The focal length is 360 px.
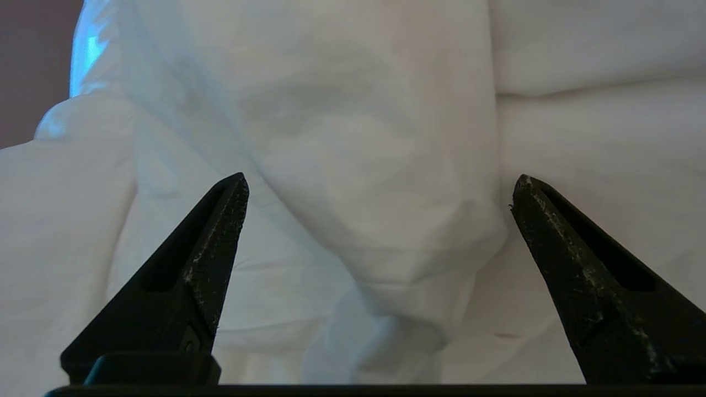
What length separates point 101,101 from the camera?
46.8 centimetres

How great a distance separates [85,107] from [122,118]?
0.059 metres

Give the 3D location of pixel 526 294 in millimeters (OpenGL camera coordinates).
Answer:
(86, -47, -180)

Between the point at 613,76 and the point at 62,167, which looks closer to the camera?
the point at 613,76

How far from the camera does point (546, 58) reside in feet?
0.443

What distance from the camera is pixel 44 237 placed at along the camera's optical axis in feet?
1.282

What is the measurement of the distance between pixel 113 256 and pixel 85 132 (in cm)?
16.9

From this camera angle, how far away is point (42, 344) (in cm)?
40.2

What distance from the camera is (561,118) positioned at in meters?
0.142

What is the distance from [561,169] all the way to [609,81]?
0.035 metres

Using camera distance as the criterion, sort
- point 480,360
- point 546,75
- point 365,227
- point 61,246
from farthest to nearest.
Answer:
point 61,246
point 480,360
point 546,75
point 365,227

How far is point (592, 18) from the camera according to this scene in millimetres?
124

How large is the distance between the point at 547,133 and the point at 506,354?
13.5 centimetres

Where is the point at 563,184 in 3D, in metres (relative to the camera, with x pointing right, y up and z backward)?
(0.083, 0.006, -0.142)

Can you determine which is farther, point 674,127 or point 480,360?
point 480,360

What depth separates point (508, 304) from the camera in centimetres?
18.4

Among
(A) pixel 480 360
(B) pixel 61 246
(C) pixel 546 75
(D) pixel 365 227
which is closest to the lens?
(D) pixel 365 227

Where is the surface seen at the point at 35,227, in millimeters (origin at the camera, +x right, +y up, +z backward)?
(-351, -30, -389)

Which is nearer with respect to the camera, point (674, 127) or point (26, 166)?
point (674, 127)

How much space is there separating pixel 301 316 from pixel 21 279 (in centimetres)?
39.0

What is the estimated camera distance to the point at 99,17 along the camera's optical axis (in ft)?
2.023

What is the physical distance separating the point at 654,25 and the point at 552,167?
0.178 feet

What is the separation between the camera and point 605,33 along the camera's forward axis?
12.4cm
